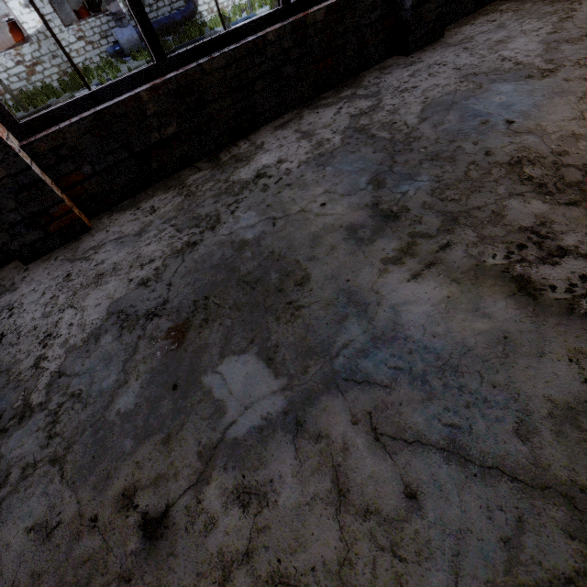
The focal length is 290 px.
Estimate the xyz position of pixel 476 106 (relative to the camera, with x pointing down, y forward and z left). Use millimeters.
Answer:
(-1529, 2404, -1499)

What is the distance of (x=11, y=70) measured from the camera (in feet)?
47.2

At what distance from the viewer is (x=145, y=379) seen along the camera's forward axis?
1.52 metres

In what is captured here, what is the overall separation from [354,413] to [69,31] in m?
22.3

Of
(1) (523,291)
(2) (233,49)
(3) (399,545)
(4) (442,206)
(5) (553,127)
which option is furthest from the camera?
(2) (233,49)

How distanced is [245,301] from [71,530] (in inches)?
47.3

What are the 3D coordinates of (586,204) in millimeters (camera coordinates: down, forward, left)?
(-475, 1558, -1555)

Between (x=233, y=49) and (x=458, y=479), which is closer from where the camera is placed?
(x=458, y=479)

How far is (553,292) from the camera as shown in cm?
131

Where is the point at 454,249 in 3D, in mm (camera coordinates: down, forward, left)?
(-239, 1575, -864)

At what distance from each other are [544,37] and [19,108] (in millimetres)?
18462

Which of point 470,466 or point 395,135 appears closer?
point 470,466

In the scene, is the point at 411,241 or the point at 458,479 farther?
the point at 411,241

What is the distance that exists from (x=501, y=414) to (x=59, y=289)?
9.09 ft

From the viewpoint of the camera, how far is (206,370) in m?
1.47

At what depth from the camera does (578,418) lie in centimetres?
101

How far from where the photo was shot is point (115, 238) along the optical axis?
96.2 inches

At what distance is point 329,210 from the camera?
2018 mm

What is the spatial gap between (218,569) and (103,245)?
92.5 inches

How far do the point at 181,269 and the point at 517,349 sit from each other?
6.24ft

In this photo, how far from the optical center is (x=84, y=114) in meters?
2.35

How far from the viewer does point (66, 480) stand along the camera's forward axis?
50.8 inches

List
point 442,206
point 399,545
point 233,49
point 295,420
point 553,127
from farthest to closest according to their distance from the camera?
point 233,49
point 553,127
point 442,206
point 295,420
point 399,545
